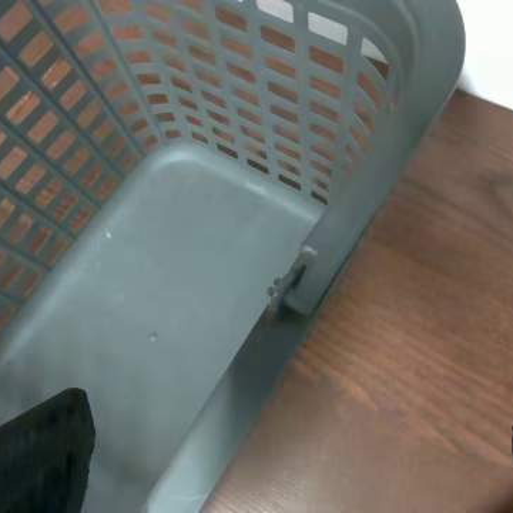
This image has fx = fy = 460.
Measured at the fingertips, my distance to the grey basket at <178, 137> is 16in.
